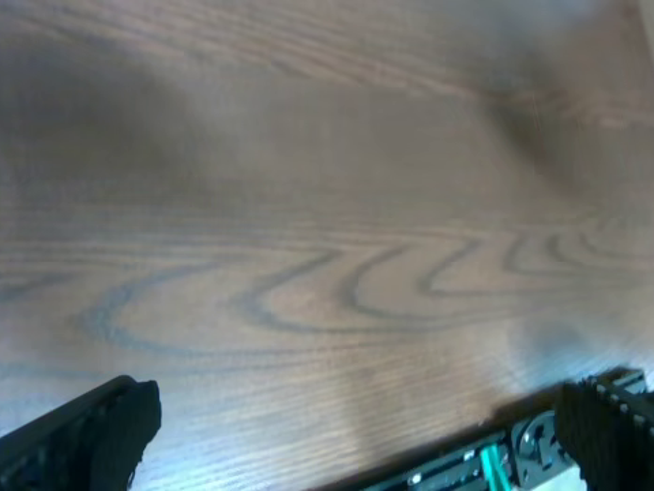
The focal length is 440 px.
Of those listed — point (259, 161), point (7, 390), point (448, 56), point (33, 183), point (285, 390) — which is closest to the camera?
point (7, 390)

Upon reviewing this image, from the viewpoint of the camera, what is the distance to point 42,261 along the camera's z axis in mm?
317

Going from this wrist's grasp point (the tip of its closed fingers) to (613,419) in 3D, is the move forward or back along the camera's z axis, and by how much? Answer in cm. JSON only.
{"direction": "back", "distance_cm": 2.2}

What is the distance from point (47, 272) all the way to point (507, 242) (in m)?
0.473

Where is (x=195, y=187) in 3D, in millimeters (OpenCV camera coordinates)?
(-107, -48, 374)

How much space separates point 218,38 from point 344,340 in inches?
11.71

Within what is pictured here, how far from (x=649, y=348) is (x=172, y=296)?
0.694m

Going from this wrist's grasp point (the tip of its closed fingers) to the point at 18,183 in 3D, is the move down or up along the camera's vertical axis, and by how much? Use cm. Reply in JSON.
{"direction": "up", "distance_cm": 7.6}

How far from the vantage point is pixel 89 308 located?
32.4cm

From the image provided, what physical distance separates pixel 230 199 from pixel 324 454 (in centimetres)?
23.3

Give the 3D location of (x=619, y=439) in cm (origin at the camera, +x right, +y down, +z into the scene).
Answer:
(5.0, 3.3, 7.1)

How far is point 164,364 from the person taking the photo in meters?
0.338

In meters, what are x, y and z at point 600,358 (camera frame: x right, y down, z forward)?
(0.379, 0.156, 0.581)

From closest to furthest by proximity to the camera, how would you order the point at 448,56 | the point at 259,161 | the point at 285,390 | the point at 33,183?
the point at 33,183 → the point at 285,390 → the point at 259,161 → the point at 448,56

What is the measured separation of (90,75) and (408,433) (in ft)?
1.350

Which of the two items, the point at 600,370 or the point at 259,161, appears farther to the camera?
the point at 600,370

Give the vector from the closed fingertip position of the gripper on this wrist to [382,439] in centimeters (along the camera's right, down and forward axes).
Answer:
(4.5, 14.7, 31.3)

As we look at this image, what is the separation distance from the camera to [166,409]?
333 mm

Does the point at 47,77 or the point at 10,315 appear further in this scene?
the point at 47,77

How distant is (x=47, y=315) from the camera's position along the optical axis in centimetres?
31.2

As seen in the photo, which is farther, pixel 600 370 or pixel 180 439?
pixel 600 370

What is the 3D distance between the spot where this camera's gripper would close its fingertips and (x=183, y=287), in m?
0.285

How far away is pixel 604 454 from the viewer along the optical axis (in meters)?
0.075

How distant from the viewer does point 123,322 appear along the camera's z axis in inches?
13.06

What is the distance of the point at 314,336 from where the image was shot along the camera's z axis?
0.397 metres

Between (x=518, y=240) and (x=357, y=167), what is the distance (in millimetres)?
244

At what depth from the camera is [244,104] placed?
1.340ft
